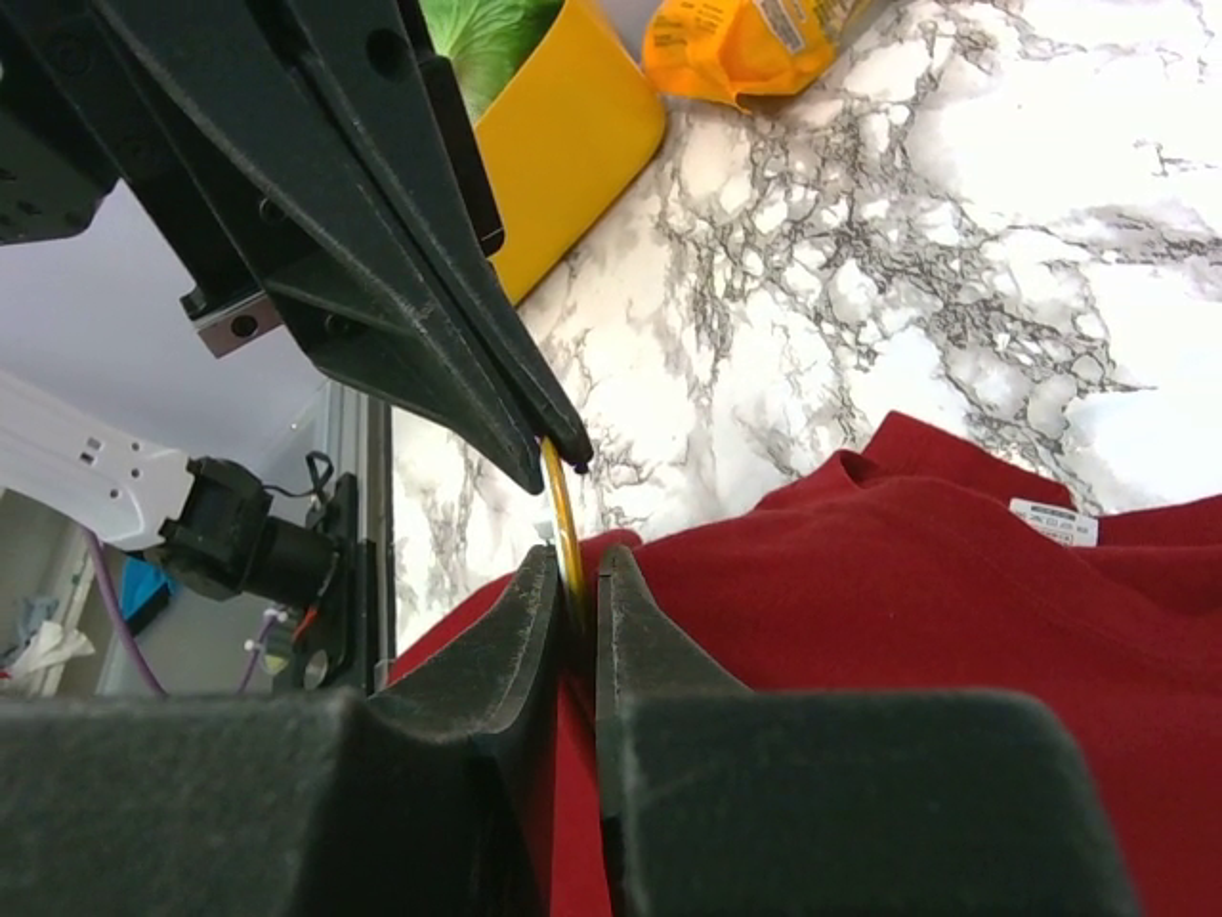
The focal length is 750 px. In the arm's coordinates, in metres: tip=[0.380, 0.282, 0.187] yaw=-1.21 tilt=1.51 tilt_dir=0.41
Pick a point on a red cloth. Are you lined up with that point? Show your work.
Red cloth: at (888, 572)
Going straight down, the gripper lands at: (791, 672)
Error right in the image ~ 0.028 m
Error up in the image ~ 0.025 m
Image right, in the arm's axes = (cos(yaw), sin(yaw)) = (cos(-1.21), sin(-1.21)) = (0.353, -0.936)
Image up, in the arm's axes = (-sin(yaw), cos(yaw)) = (0.936, 0.353)
Move = error right * image right + error up * image up = 0.028 * (0.353, -0.936) + 0.025 * (0.936, 0.353) = (0.033, -0.017) m
Goal = tip + move = (0.380, 0.282) + (0.033, -0.017) = (0.413, 0.265) m
Length of the move = sqrt(0.033**2 + (-0.017)**2) = 0.037 m
Lined up (within 0.02 m)? 0.037 >= 0.02, so no
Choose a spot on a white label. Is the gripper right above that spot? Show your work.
White label: at (1066, 526)
Going straight down, the gripper lands at: (791, 672)
Error right in the image ~ 0.068 m
Error up in the image ~ 0.051 m
Image right, in the arm's axes = (cos(yaw), sin(yaw)) = (cos(-1.21), sin(-1.21)) = (0.353, -0.936)
Image up, in the arm's axes = (-sin(yaw), cos(yaw)) = (0.936, 0.353)
Move = error right * image right + error up * image up = 0.068 * (0.353, -0.936) + 0.051 * (0.936, 0.353) = (0.072, -0.046) m
Goal = tip + move = (0.380, 0.282) + (0.072, -0.046) = (0.452, 0.236) m
Length of the move = sqrt(0.072**2 + (-0.046)**2) = 0.085 m
Lined up (within 0.02 m)? 0.085 >= 0.02, so no
